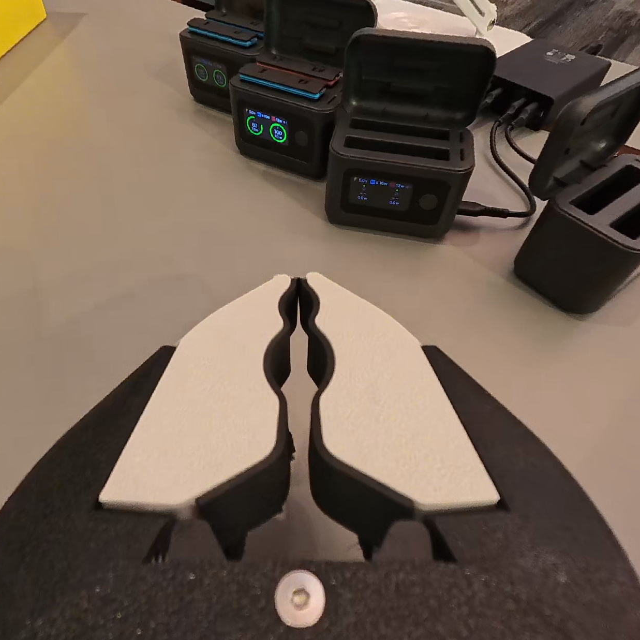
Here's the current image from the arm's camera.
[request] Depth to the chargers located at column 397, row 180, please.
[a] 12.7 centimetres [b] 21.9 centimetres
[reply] [b] 21.9 centimetres
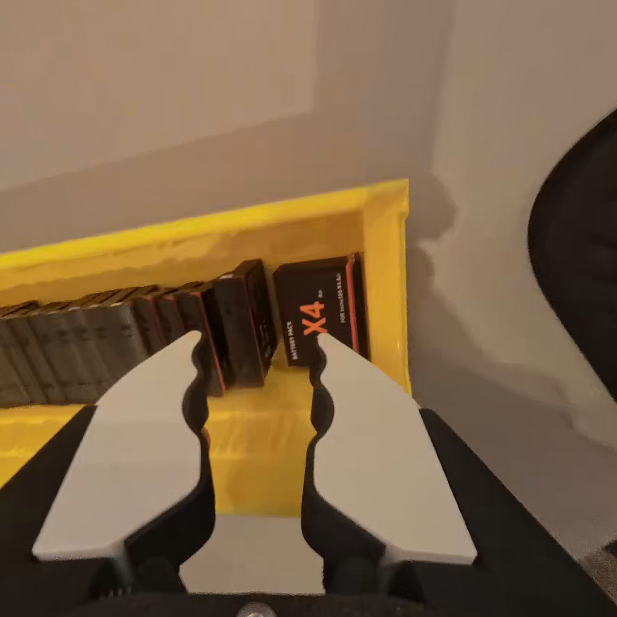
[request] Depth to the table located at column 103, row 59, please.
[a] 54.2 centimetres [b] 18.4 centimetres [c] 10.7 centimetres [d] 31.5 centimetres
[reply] [b] 18.4 centimetres
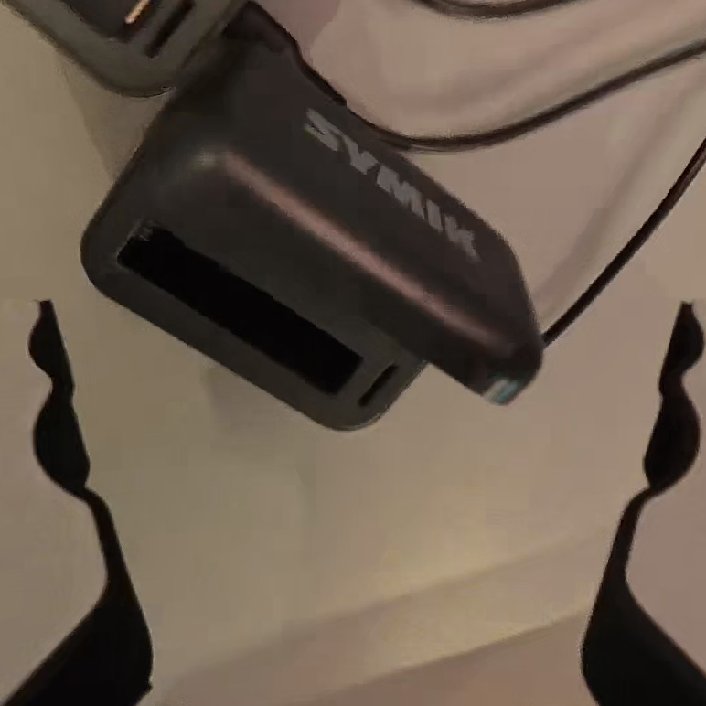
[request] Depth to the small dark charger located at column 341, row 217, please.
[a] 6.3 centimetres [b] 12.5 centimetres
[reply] [b] 12.5 centimetres
